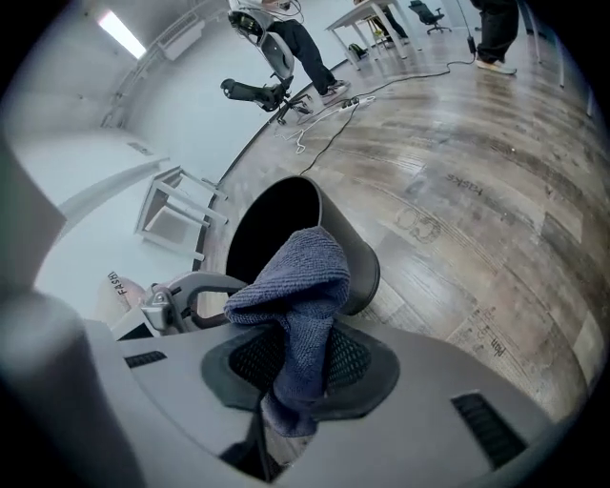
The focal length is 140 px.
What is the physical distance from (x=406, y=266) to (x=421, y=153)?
1.197 feet

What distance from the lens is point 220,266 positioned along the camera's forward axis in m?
0.98

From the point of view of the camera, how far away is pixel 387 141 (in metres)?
0.44

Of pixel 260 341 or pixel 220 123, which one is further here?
pixel 220 123

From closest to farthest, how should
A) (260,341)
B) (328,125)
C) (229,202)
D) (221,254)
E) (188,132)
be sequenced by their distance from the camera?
(260,341)
(328,125)
(221,254)
(229,202)
(188,132)

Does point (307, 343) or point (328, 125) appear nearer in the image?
point (307, 343)

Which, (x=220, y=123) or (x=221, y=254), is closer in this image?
(x=221, y=254)

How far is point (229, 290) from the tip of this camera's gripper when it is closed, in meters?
0.13

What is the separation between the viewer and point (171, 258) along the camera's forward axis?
1.14 m

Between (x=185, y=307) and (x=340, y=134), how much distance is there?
902mm

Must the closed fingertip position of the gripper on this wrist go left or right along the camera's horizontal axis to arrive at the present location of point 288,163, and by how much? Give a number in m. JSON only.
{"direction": "left", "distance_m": 0.096}

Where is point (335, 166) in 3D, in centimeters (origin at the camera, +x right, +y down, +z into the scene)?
(13.6, -32.9, 57.3)

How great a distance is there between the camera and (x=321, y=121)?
89.6 centimetres

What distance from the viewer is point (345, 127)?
0.66 meters

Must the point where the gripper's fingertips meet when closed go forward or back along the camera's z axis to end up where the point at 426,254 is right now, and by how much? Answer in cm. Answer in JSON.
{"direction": "forward", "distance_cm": 14.9}

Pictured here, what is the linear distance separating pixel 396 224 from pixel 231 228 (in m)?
1.16

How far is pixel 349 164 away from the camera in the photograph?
0.52 meters

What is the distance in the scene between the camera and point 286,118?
70.83 inches

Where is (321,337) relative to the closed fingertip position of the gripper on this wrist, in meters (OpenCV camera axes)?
(0.018, 0.005, -0.028)

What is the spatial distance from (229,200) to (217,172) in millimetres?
1927

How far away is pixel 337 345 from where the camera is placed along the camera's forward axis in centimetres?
7.4

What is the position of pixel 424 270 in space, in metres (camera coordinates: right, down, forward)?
(0.255, 0.059, 0.249)

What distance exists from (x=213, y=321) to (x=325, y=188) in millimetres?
550

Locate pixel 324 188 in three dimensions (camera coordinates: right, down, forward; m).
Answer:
(0.085, -0.219, 0.558)

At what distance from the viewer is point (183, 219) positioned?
1.63 m

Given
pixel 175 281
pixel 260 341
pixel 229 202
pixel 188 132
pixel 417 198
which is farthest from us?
pixel 188 132

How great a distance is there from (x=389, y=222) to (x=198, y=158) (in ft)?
12.03
